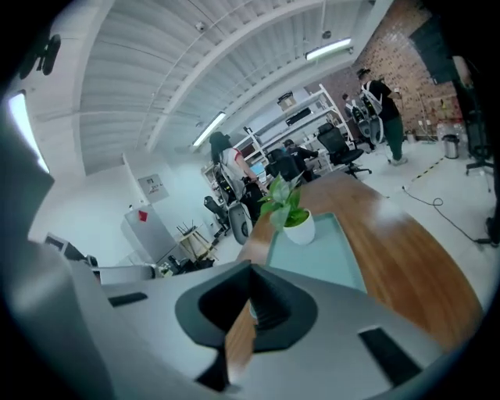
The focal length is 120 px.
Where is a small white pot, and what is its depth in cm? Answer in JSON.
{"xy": [302, 233], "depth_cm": 31.7}
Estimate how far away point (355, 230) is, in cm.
26.4
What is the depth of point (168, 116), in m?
1.645
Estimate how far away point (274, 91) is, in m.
2.530
